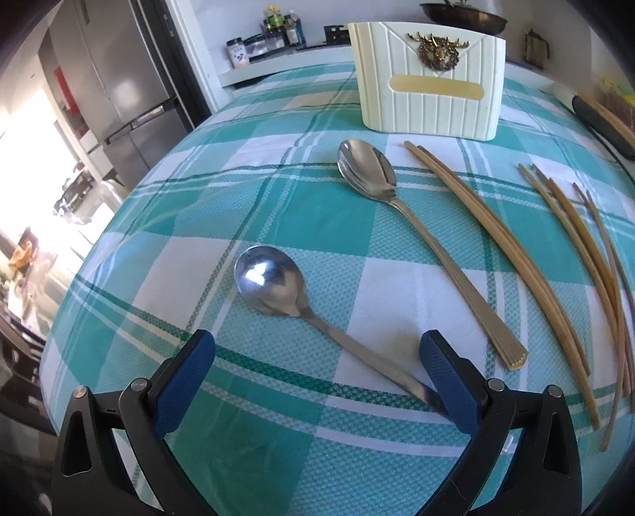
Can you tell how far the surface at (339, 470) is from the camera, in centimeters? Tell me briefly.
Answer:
The surface at (339, 470) has a depth from the camera of 8.1 centimeters.
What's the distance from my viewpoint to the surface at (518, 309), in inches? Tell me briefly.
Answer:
From the lens, the surface at (518, 309) is about 4.0 inches away.
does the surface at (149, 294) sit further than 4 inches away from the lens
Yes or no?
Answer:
yes
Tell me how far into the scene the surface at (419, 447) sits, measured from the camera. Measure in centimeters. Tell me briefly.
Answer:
The camera is separated from the surface at (419, 447) by 8.0 centimeters.
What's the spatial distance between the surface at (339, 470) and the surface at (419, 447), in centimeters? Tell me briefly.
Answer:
The surface at (419, 447) lies at a distance from the surface at (339, 470) of about 3.8 centimeters.
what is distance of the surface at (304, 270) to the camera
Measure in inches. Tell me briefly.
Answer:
From the lens, the surface at (304, 270) is about 5.9 inches away.
